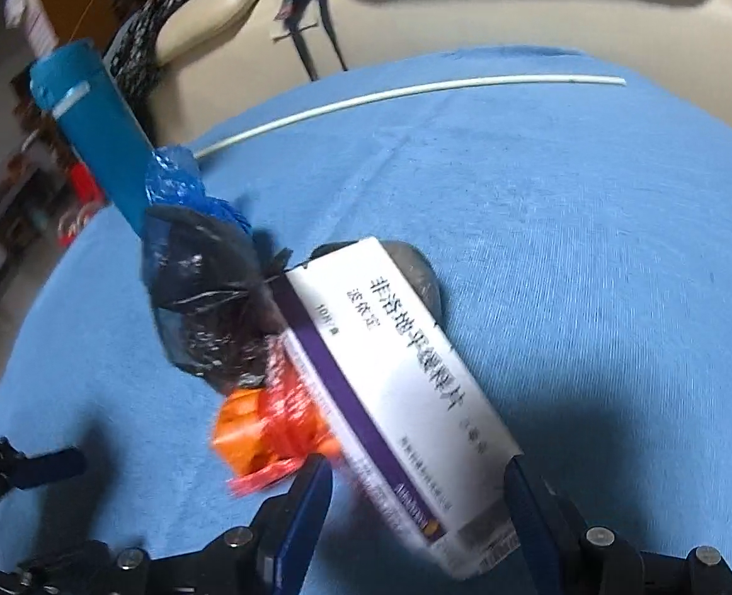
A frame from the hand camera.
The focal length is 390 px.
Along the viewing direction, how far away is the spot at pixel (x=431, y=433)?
10.9 cm
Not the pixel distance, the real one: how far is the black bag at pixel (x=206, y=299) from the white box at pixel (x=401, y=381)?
7.2 cm
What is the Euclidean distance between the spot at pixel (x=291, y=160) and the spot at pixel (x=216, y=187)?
8.5 cm
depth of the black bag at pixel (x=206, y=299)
12.8 cm
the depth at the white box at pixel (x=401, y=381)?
11.4 cm
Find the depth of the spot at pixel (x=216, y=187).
35.8 cm
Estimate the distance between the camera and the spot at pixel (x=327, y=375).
11.4 cm
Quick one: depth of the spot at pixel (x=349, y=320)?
12.0 cm
